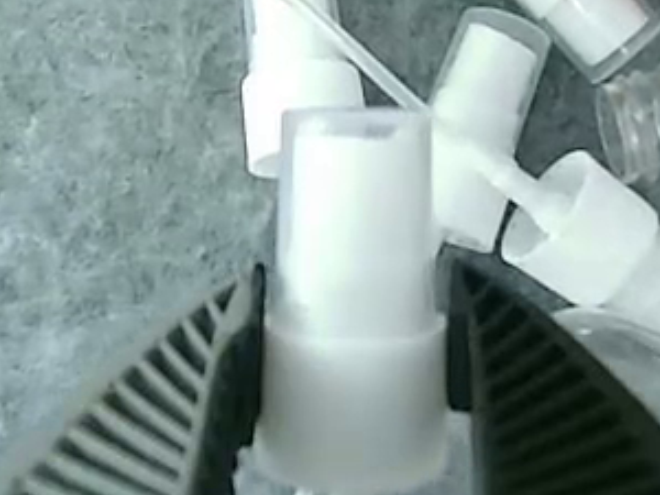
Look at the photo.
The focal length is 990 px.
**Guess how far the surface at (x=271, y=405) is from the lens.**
It's about 5.1 inches away.

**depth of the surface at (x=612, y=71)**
6.7 inches or so.

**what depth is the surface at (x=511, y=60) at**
That's 6.5 inches.

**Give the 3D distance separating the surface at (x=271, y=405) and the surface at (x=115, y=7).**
About 3.7 inches, straight-line.

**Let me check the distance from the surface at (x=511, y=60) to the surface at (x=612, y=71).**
Estimated: 0.7 inches.

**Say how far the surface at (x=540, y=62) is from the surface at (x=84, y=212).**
It comes to 3.4 inches.

